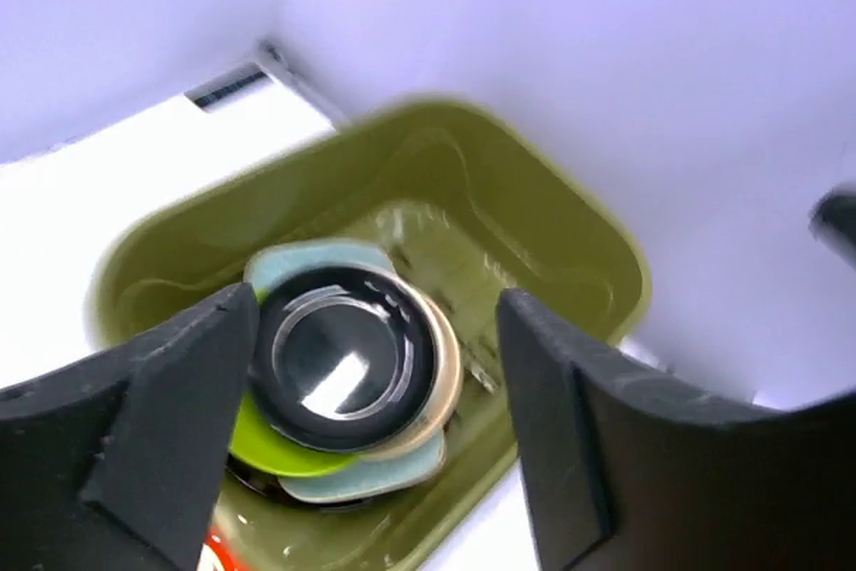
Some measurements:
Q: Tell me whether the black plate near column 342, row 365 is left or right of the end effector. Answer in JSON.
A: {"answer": "left"}
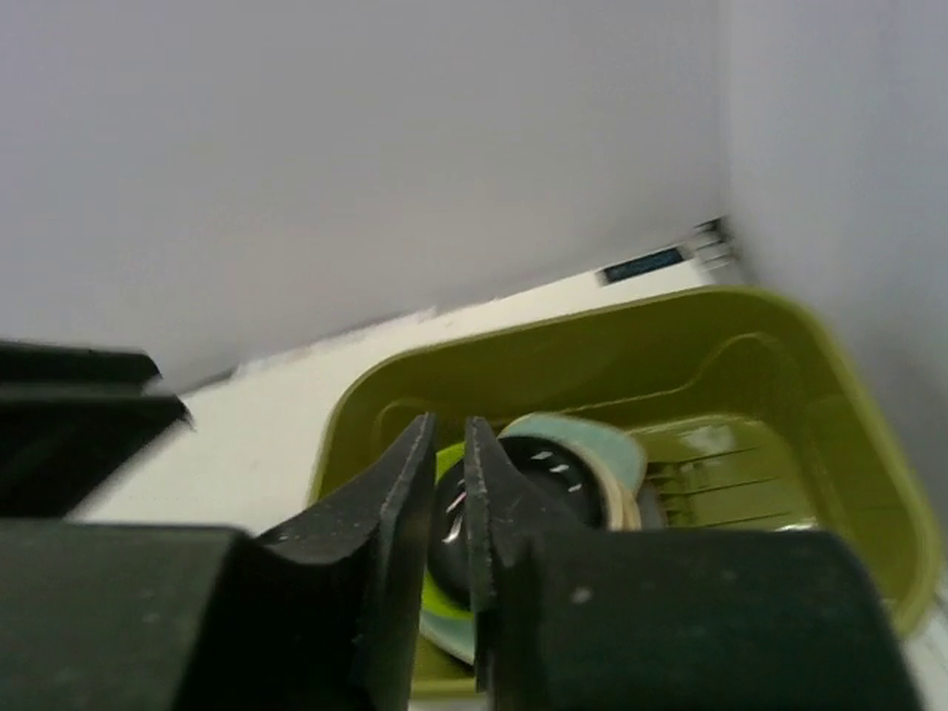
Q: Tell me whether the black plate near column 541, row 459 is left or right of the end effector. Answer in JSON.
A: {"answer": "right"}
